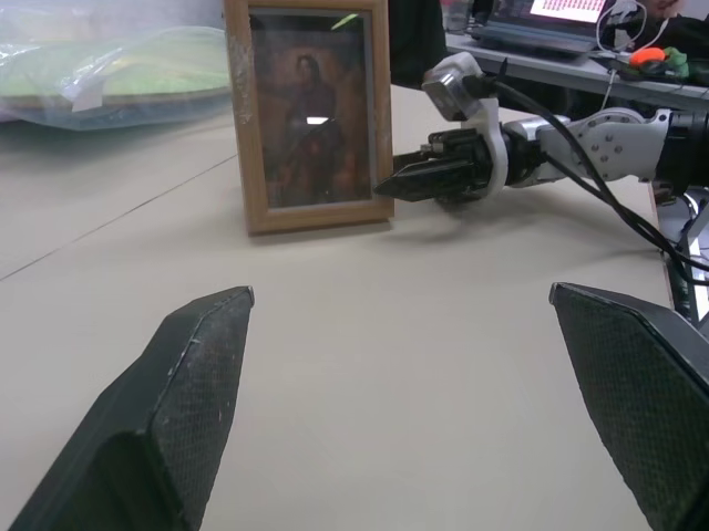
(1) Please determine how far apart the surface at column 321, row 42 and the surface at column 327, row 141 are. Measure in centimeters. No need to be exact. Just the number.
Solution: 7
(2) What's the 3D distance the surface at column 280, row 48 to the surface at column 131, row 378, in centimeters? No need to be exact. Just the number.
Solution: 31
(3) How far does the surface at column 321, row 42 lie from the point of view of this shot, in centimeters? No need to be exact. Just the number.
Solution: 32
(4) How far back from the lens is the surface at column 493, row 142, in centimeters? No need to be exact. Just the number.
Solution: 35
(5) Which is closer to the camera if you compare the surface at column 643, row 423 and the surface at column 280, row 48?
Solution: surface at column 643, row 423
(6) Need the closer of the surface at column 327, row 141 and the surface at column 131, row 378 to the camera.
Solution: surface at column 131, row 378
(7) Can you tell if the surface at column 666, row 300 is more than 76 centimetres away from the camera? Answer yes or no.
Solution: No
